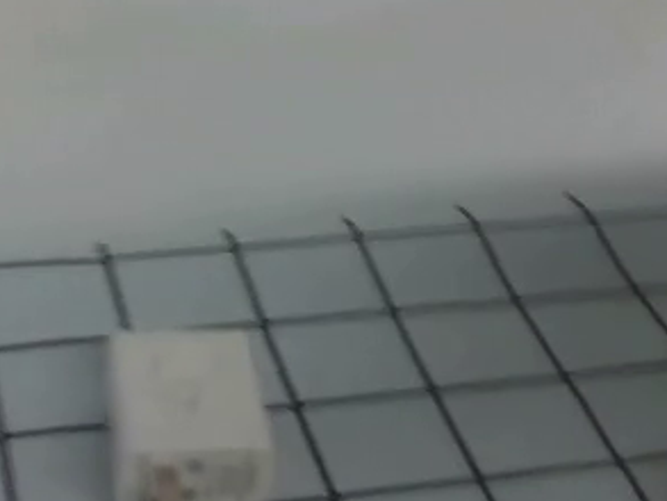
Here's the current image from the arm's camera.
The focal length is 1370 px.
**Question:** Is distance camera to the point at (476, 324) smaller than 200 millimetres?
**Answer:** No

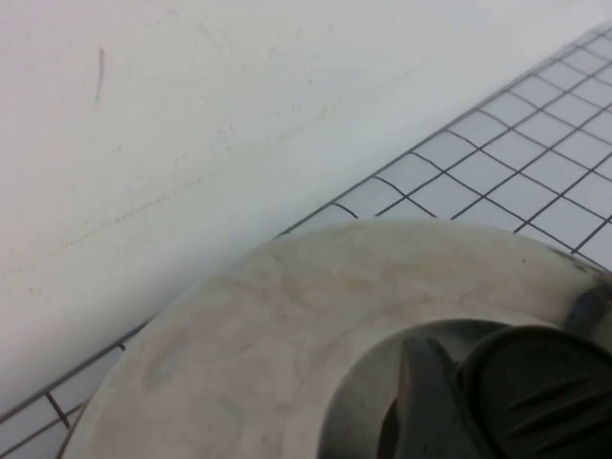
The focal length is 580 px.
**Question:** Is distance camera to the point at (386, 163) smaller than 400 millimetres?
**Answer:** No

